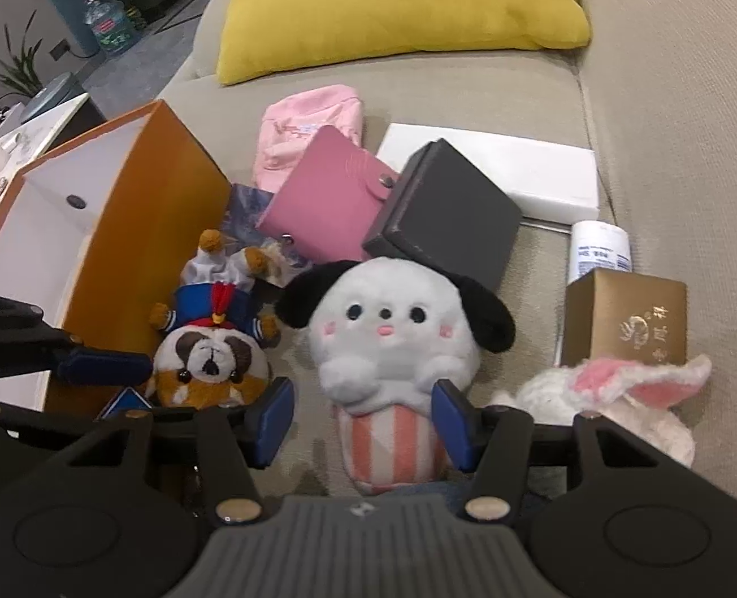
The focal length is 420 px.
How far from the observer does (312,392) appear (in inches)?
9.49

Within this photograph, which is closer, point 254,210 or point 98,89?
point 254,210

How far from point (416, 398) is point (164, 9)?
348.4 cm

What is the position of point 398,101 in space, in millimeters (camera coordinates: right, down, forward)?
(27, -180, 358)

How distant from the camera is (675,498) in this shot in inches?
2.03

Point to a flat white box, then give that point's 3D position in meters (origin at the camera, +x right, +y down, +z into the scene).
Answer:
(513,173), at (0.091, -0.079, 0.249)

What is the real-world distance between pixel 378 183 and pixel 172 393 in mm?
169

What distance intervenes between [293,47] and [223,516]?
47.1 centimetres

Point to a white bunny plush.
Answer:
(626, 393)

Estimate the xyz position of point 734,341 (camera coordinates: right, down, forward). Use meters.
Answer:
(0.162, 0.019, 0.136)

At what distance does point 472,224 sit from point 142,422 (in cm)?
19.2

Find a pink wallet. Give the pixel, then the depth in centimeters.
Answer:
[326,195], 24.5 centimeters

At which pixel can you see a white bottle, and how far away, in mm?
[598, 252], 231 mm

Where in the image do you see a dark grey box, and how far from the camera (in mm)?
(451,212), 222 mm

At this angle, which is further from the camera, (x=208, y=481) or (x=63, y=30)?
(x=63, y=30)

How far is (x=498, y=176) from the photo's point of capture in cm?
25.1

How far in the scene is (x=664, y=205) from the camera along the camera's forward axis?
0.681ft

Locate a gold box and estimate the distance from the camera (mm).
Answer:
(626, 319), 179 mm

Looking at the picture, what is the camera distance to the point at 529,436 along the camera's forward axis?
81mm

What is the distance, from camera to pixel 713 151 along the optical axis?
157 mm

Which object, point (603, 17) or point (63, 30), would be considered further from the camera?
point (63, 30)

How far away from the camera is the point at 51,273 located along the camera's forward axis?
344 mm

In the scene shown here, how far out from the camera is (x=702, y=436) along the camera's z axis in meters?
0.145
